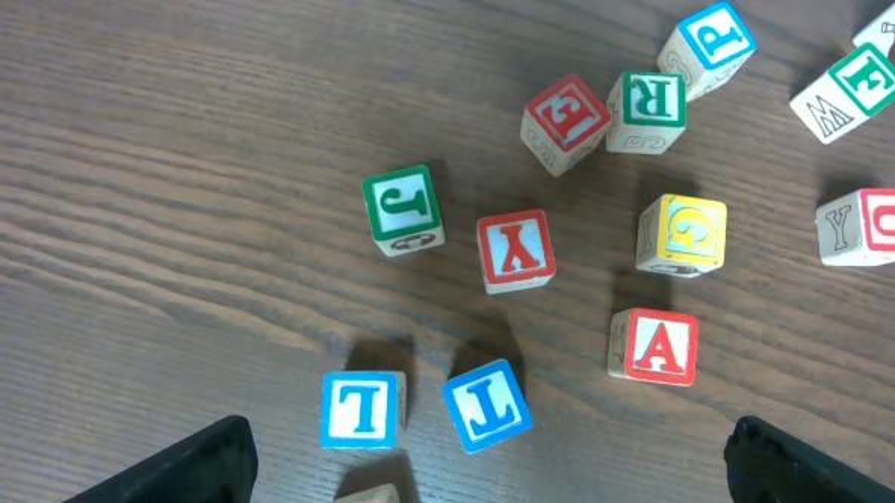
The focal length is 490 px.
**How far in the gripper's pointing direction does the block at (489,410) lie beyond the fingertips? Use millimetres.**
85 millimetres.

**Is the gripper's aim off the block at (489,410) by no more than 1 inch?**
Nope.

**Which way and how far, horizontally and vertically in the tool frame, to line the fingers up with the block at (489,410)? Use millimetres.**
Right by 1 millimetre, down by 67 millimetres.

